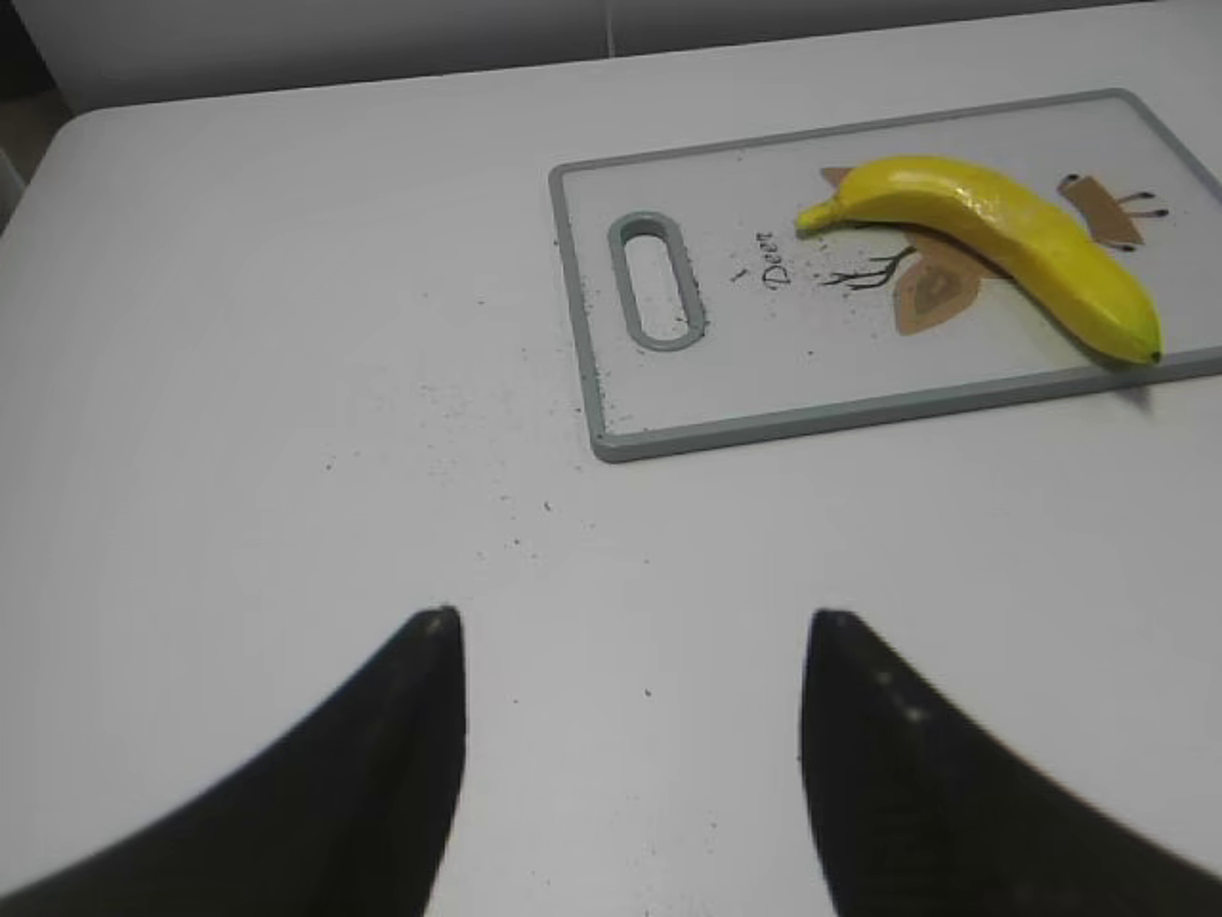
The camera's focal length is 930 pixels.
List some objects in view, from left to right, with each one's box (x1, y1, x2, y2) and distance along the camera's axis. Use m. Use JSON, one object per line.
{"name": "white cutting board", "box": [552, 90, 1222, 460], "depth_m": 0.462}
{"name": "yellow banana", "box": [796, 157, 1163, 363], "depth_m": 0.451}

